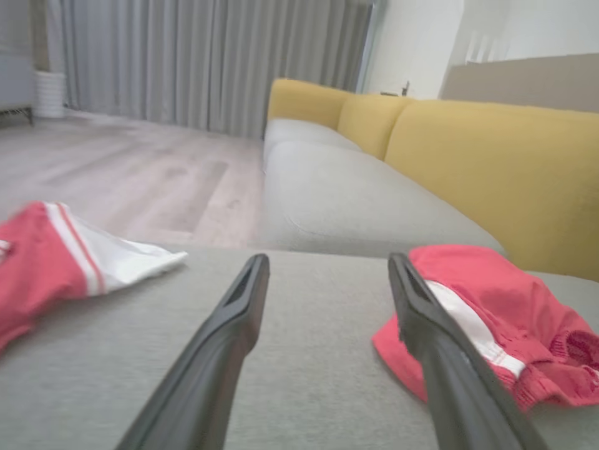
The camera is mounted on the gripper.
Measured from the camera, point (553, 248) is 63 centimeters away.
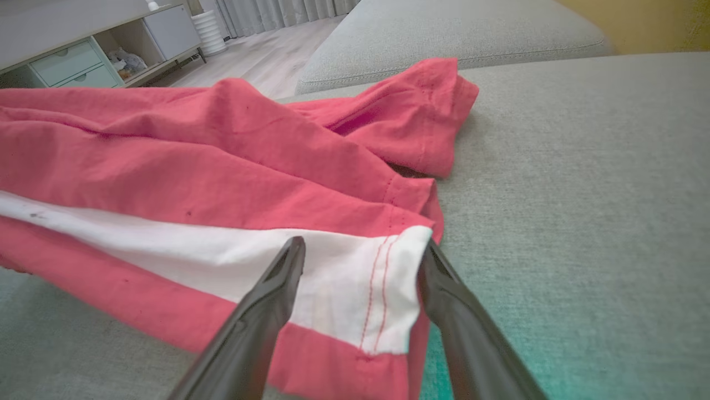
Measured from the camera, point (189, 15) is 235 centimeters away.
